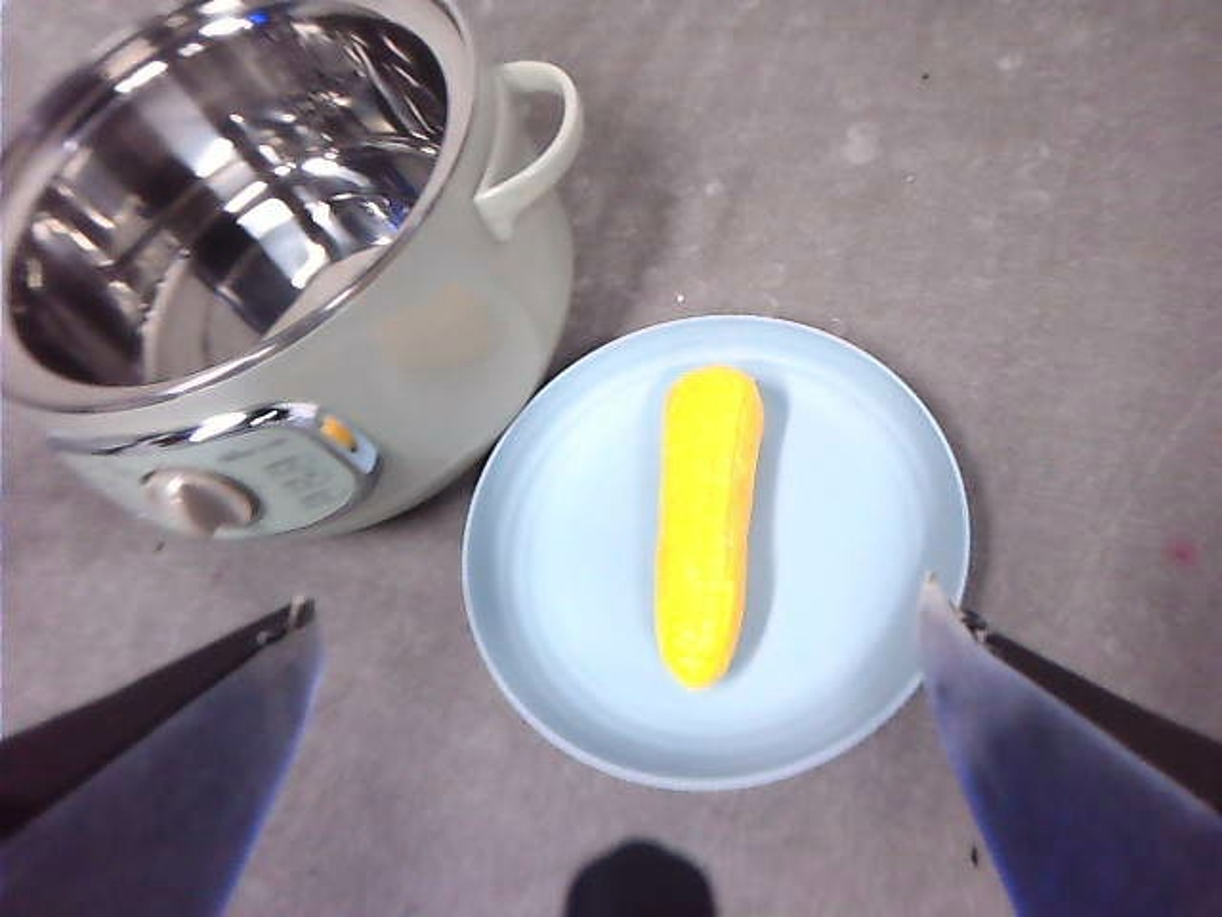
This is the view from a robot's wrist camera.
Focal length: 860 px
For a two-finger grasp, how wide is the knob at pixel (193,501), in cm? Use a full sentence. Width-wise, the knob at pixel (193,501) comes in at 4.0 cm.
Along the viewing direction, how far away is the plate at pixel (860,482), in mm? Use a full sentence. Seen from the camera, the plate at pixel (860,482) lies at a depth of 353 mm.
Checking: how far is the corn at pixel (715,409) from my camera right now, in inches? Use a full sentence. Relative to the camera, the corn at pixel (715,409) sits at a depth of 13.6 in.
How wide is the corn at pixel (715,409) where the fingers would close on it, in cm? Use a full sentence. The span of the corn at pixel (715,409) from edge to edge is 3.4 cm.
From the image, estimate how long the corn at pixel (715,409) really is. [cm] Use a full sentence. At its longest, the corn at pixel (715,409) measures roughly 12.8 cm.
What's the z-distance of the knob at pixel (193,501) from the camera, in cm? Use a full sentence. The range from the camera to the knob at pixel (193,501) is 32.7 cm.
